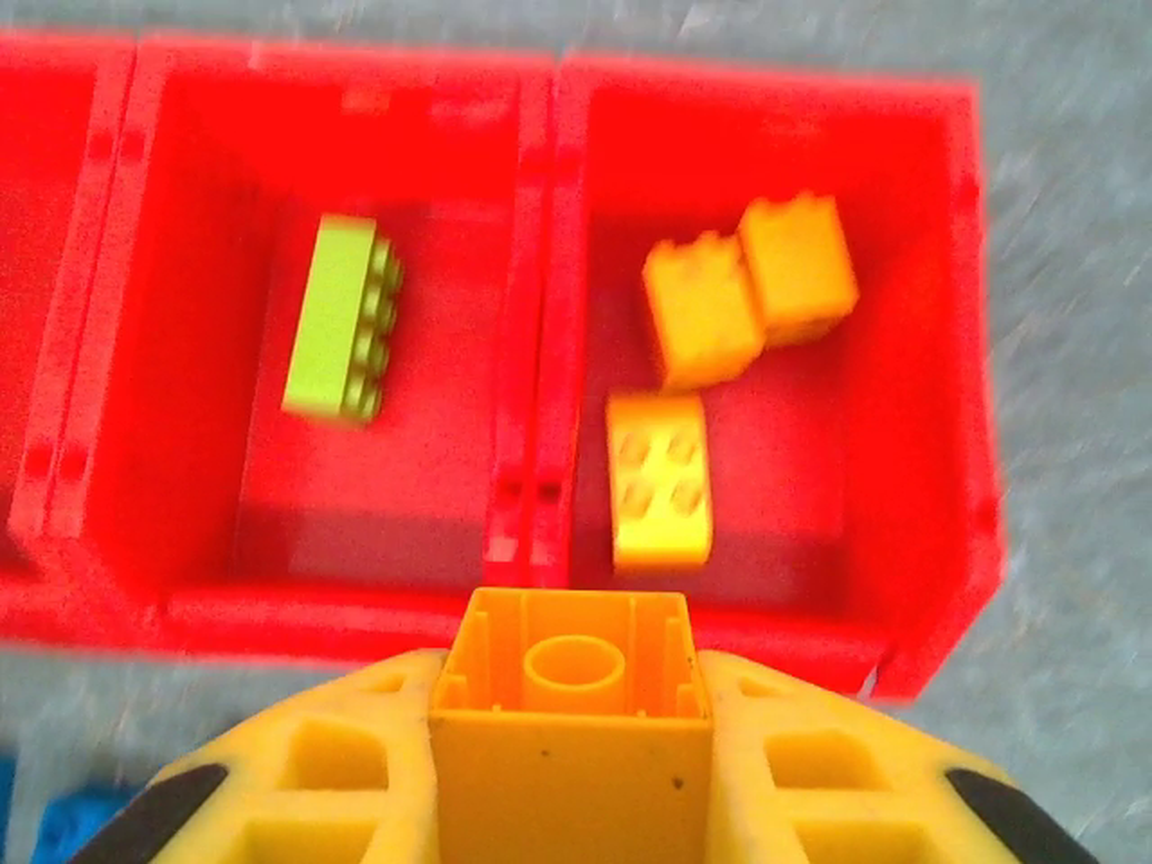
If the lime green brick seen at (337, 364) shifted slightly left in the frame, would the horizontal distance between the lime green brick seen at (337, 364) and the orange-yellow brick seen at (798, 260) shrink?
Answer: no
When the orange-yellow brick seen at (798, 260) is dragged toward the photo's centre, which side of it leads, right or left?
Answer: left
